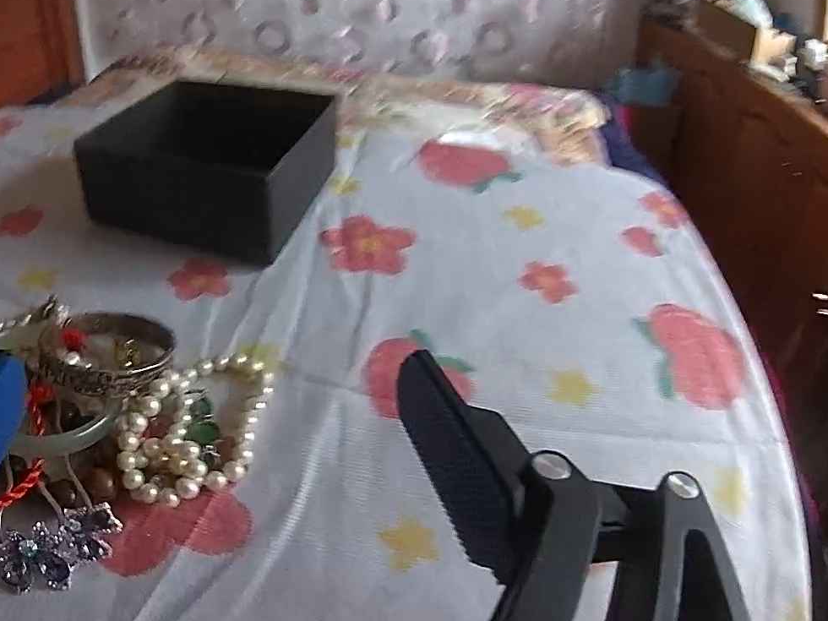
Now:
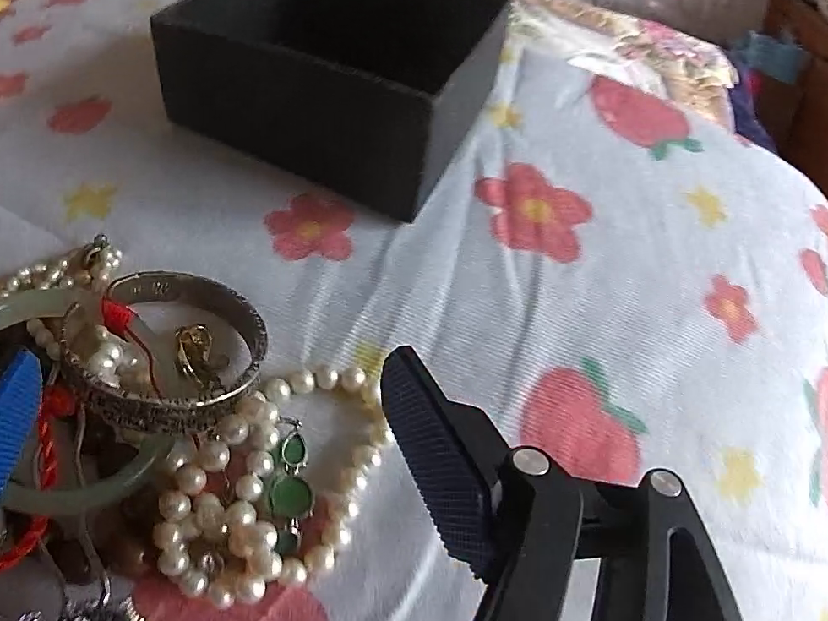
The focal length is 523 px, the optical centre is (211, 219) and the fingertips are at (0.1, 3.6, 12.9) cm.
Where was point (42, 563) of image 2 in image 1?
[41, 495]
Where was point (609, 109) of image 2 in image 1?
[437, 164]
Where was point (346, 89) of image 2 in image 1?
[208, 179]
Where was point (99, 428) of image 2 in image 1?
[70, 409]
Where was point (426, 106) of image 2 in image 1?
[262, 182]
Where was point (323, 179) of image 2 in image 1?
[206, 247]
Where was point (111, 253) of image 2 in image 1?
[62, 307]
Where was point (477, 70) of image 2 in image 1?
[311, 154]
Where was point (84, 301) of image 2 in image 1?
[49, 331]
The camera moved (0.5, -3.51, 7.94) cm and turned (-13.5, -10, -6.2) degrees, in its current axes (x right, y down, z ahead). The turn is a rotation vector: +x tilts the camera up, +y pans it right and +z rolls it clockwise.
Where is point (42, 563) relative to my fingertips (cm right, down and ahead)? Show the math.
Match in image 1: (41, 495)
Lens distortion: too large to triangulate
Depth ≈ 10.9 cm
Right of the camera ≈ -4.4 cm
Down from the camera ≈ 9.0 cm
From the fingertips = (right, down, depth) − fingertips = (-4.4, 9.0, 10.9) − (0.1, 3.6, 12.9) = (-4.5, 5.4, -2.0) cm
Between the fingers? no
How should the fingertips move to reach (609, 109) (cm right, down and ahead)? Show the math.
Match in image 1: (437, 164)
Lens distortion: too large to triangulate
Depth ≈ 23.0 cm
Right of the camera ≈ 22.8 cm
Down from the camera ≈ -6.3 cm
From the fingertips = (right, down, depth) − fingertips = (22.8, -6.3, 23.0) − (0.1, 3.6, 12.9) = (22.7, -9.9, 10.1) cm
Between the fingers? no
